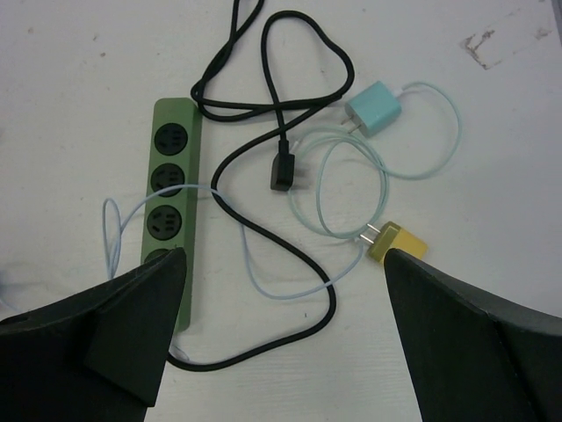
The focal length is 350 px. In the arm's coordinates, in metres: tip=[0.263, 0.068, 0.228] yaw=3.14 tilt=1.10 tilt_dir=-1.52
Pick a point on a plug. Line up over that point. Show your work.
Plug: pixel (373, 109)
Going straight down, the gripper lands at: (309, 279)
Gap right in the picture ≈ 0.070 m
Gap up in the picture ≈ 0.169 m
Picture right, in the arm's axes = (cos(yaw), sin(yaw)) = (cos(3.14), sin(3.14)) = (-1.000, 0.002)
Picture up, in the arm's axes = (-sin(yaw), cos(yaw)) = (-0.002, -1.000)
Move = gap right × picture right + gap up × picture up = 0.070 × (-1.000, 0.002) + 0.169 × (-0.002, -1.000) = (-0.070, -0.169) m
Goal = tip + move = (0.263, 0.068) + (-0.070, -0.169) = (0.193, -0.101) m
Length of the move = √((-0.070)² + (-0.169)²) = 0.183 m
Lined up already (within 0.02 m)? 0.183 ≥ 0.02, so no
